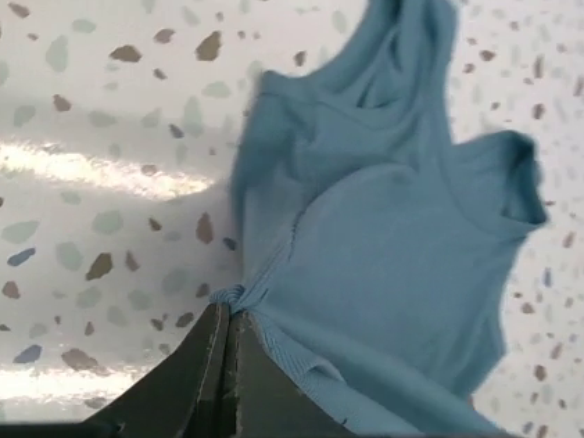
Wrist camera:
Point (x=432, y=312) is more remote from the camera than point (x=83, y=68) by 0.154 metres.
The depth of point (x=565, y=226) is 0.595 metres.
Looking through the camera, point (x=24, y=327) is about 0.305 metres away.
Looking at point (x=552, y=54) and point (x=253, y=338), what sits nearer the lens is point (x=253, y=338).
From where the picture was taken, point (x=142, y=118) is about 0.341 metres away.
